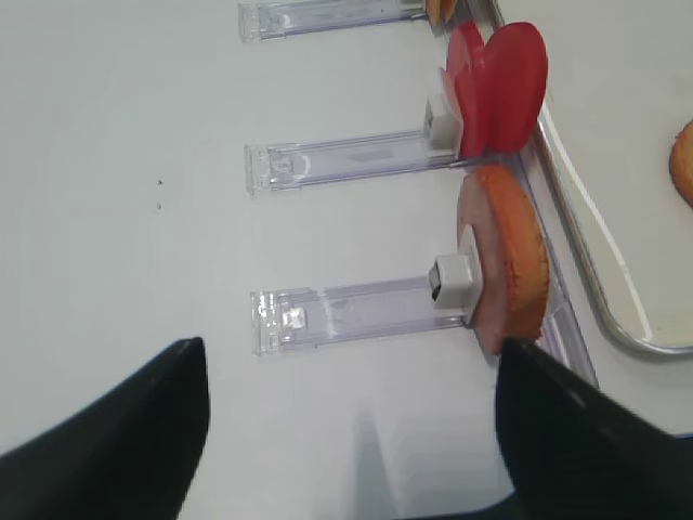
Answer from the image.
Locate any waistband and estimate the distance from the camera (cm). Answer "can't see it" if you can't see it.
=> can't see it
Depth estimate for the spot at (x=393, y=156), please. [cm]
=> 37.4cm
I want to know how far the spot at (x=566, y=455) is from the camera. [cm]
=> 8.7cm
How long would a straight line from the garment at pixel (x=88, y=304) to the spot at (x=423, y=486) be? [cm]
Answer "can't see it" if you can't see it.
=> can't see it
Roughly how far is the spot at (x=192, y=256) from the tomato slices at pixel (x=498, y=88) in the actual scene? [cm]
Answer "can't see it" if you can't see it.
=> 21.7cm
